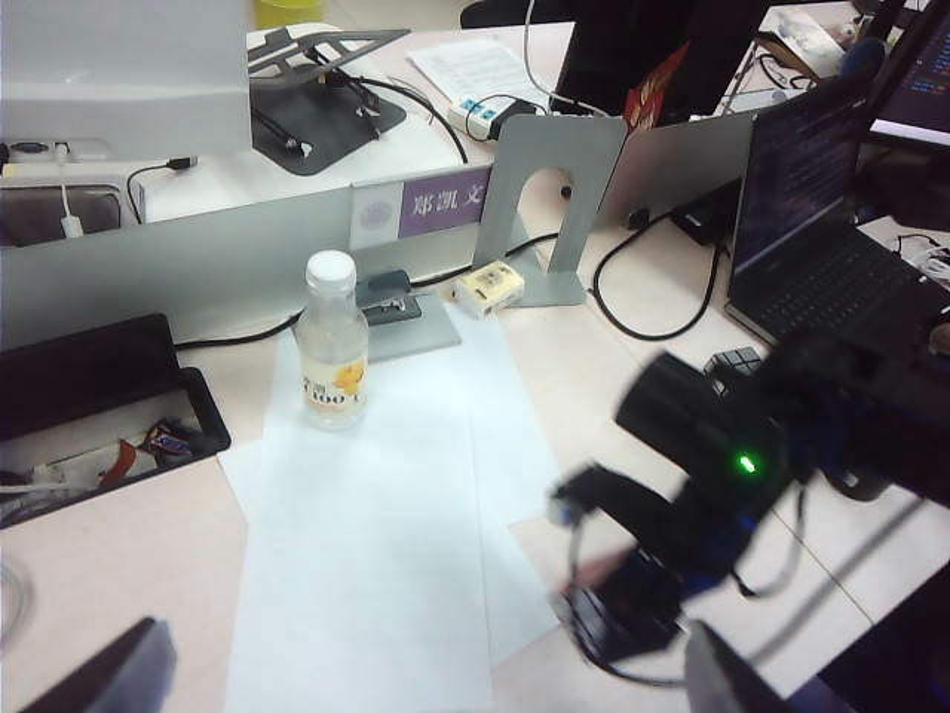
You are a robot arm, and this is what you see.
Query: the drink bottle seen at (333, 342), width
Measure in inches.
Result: 2.6
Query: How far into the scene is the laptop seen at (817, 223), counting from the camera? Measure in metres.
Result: 1.056
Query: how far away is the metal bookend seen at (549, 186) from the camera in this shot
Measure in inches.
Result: 42.1
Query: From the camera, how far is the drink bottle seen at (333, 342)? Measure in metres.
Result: 0.609
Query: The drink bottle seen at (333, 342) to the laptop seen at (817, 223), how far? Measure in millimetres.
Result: 815
